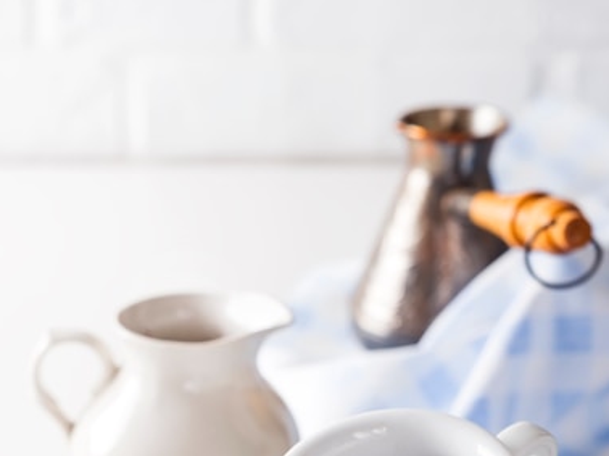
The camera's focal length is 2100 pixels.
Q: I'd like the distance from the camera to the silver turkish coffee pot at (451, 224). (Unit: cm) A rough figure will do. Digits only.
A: 93
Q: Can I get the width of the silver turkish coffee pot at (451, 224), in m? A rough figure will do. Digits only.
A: 0.09
